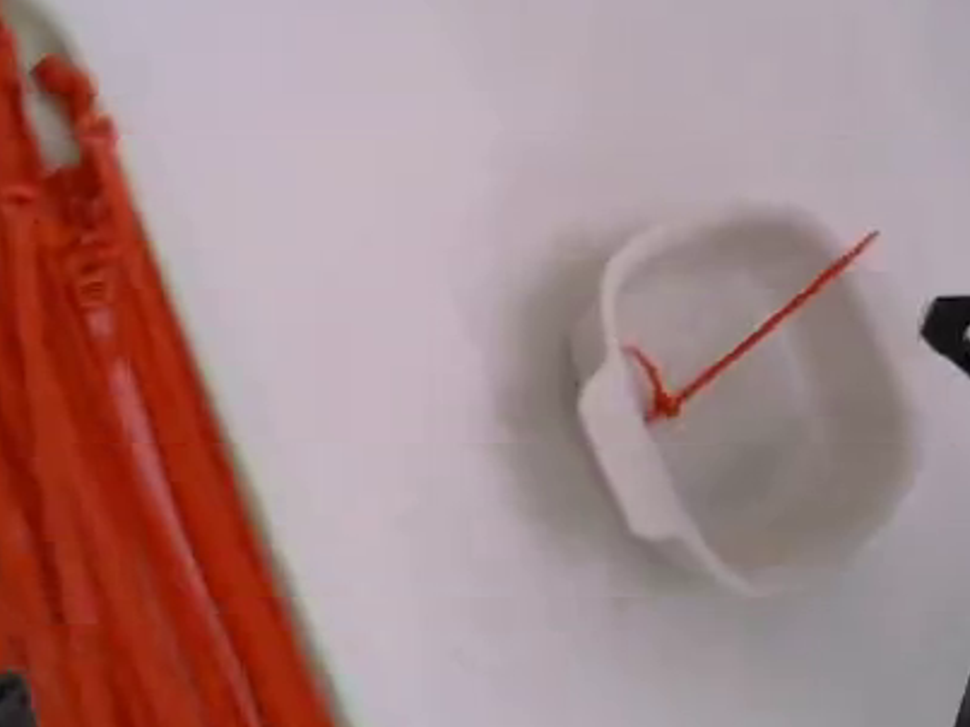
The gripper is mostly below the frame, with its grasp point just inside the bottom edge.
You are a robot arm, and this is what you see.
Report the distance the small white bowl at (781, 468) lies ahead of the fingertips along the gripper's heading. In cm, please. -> Approx. 29 cm
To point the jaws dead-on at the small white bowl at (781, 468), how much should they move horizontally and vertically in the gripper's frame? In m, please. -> Right: 0.13 m, down: 0.15 m
